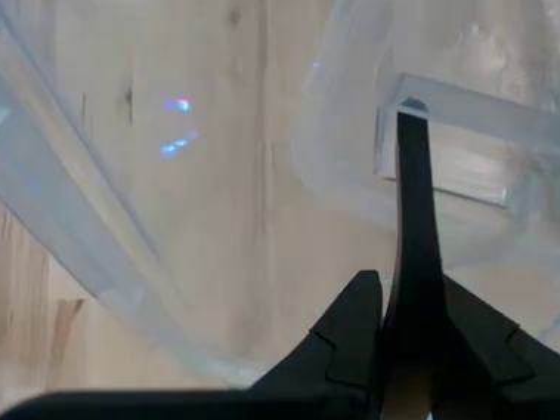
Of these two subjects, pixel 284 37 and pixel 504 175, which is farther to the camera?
pixel 284 37

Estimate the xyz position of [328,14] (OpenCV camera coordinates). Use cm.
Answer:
(4.0, -15.9, 39.1)

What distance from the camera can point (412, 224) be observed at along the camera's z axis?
86mm

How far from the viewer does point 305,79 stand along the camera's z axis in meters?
0.391

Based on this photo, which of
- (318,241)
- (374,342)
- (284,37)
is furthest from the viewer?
(284,37)

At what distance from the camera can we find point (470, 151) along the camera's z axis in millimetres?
325

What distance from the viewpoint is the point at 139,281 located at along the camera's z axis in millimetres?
422

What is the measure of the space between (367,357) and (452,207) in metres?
0.282

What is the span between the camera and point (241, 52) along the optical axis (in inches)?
16.47

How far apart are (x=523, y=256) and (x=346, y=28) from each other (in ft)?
0.727

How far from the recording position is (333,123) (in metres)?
0.372

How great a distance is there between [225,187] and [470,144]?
0.644ft

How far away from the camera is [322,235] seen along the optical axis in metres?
0.366

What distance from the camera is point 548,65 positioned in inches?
12.54

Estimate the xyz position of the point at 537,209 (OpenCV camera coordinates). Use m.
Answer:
(0.175, -0.001, 0.308)

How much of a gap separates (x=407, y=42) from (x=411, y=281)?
0.323 metres

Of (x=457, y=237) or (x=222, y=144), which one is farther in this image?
(x=222, y=144)

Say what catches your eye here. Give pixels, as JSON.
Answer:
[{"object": "transparent lid", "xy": [497, 150]}]
